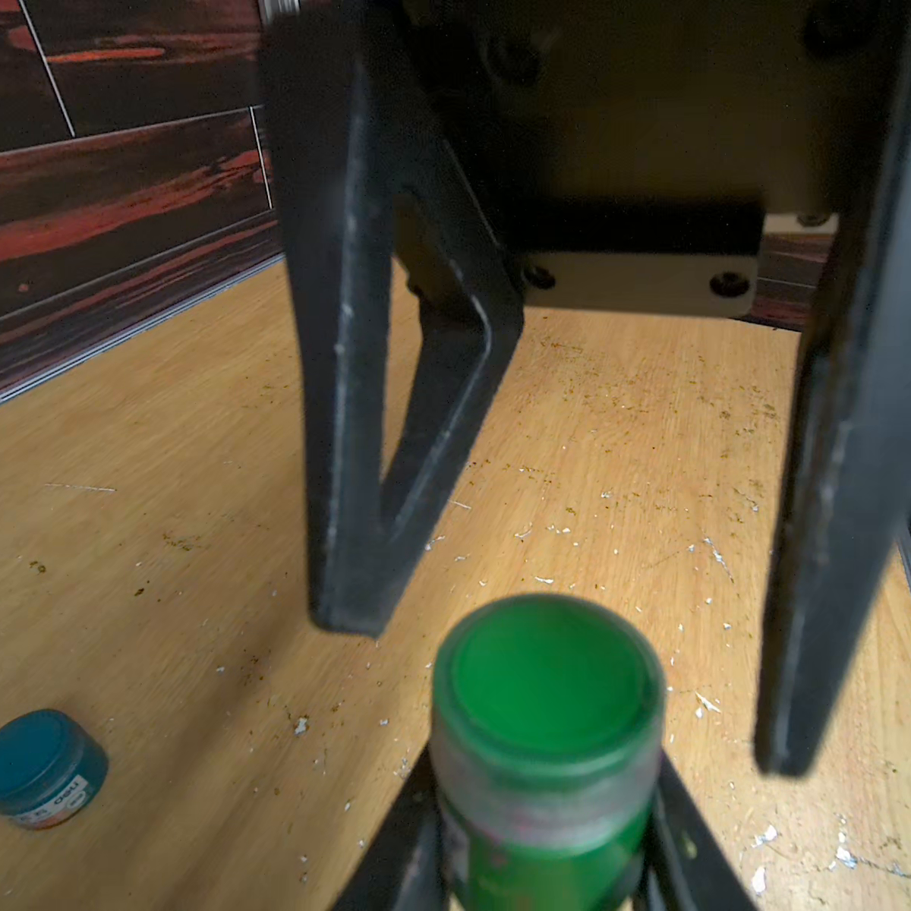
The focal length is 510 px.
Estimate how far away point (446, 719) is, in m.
0.065
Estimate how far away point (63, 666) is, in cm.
26.0
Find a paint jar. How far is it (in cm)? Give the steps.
Position in the image: (546, 675)
Edge pixels: (430, 748), (660, 761)
Size in the image = √((660 - 430)² + (761 - 748)²) = 230 px
True size ≈ 3.0 cm
Depth = focal length · true size / size in the image = 510 · 3.0 / 230 = 6.7 cm
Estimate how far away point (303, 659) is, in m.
0.271
